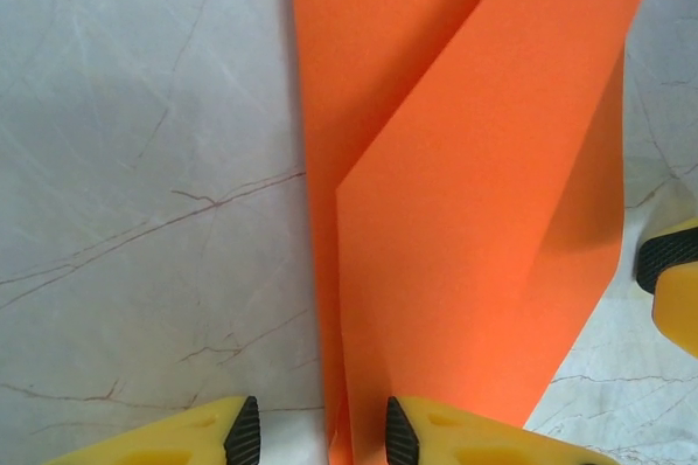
Distance from the fingertips to the orange paper located at (462, 83): 7.7 cm.
